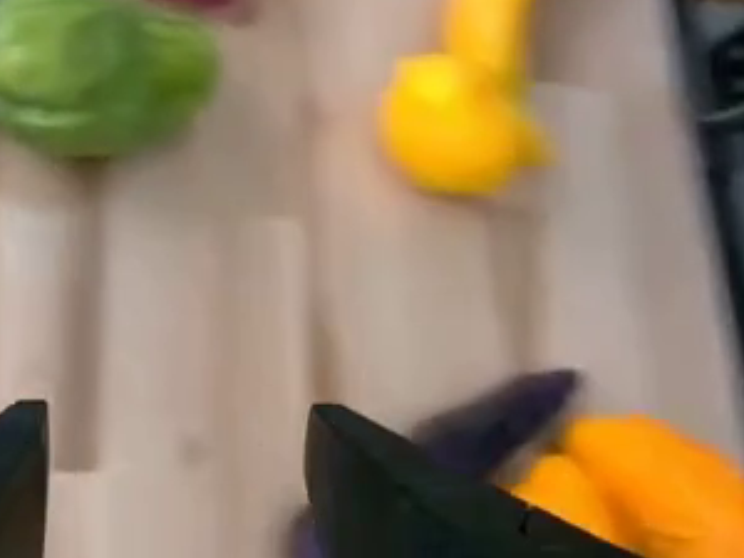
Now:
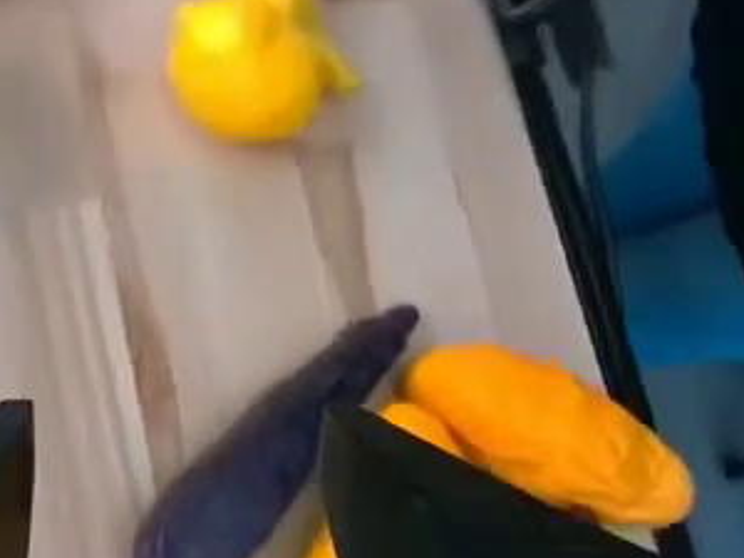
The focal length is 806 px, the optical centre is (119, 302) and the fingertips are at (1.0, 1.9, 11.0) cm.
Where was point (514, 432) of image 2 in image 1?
[670, 505]
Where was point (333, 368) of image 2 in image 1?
[495, 411]
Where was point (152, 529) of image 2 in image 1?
[306, 521]
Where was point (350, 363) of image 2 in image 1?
[512, 410]
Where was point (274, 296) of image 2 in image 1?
[444, 336]
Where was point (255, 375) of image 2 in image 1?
[419, 403]
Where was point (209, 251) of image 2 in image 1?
[391, 285]
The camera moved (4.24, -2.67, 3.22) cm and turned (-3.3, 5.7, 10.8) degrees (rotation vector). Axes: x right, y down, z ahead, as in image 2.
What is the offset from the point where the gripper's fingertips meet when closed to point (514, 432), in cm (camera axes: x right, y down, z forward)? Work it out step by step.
Match in image 1: (670, 505)
Lens distortion: small
Without the rotation = (670, 505) rotated by (3.3, -5.7, -10.8) degrees = (577, 354)
Shift in y = 354 − 432 = -78 px
Pixels from centre = 354 − 302 = 52 px
Depth = (focal length × move down − pixels from centre × move ahead) ÷ shift = (806 × (-2.67) − 52 × 3.22) ÷ (-78) = (-2152.02 − 167.44) ÷ (-78) = -2319.46 ÷ (-78) = 29.7 cm
Right of the camera = (x − centre x) × depth ÷ focal length = (514 − 119) × 29.7 ÷ 806 = 14.6 cm
Down from the camera = (y − centre y) × depth ÷ focal length = (432 − 302) × 29.7 ÷ 806 = 4.8 cm
Offset = (right, down, depth) − fingertips = (14.6, 4.8, 29.7) − (1.0, 1.9, 11.0) = (13.6, 2.9, 18.7) cm
If I closed now, would that point be between the fingertips? no
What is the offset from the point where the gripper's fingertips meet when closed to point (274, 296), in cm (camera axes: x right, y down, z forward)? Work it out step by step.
Match in image 1: (444, 336)
Lens distortion: small
Without the rotation = (444, 336) rotated by (3.3, -5.7, -10.8) degrees = (351, 237)
Shift in x = 351 − 274 = 77 px
Pixels from centre = 351 − 119 = 232 px
Depth = (focal length × move right − pixels from centre × move ahead) ÷ shift = (806 × 4.24 − 232 × 3.22) ÷ 77 = (3417.44 − 747.04) ÷ 77 = 2670.4 ÷ 77 = 34.7 cm
Right of the camera = (x − centre x) × depth ÷ focal length = (274 − 119) × 34.7 ÷ 806 = 6.7 cm
Down from the camera = (y − centre y) × depth ÷ focal length = (296 − 302) × 34.7 ÷ 806 = -0.3 cm
Offset = (right, down, depth) − fingertips = (6.7, -0.3, 34.7) − (1.0, 1.9, 11.0) = (5.7, -2.2, 23.7) cm
If I closed now, would that point be between the fingertips? no
